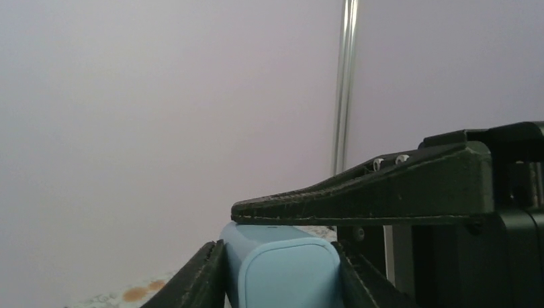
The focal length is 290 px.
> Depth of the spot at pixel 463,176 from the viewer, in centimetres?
roughly 7.8 cm
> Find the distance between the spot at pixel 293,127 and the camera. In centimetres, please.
roughly 71.4 cm
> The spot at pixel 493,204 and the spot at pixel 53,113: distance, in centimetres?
roughly 52.2 cm
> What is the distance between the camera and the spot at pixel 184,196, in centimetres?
roughly 57.8 cm
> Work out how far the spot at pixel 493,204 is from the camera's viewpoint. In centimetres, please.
roughly 7.7 cm
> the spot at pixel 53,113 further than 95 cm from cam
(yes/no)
no
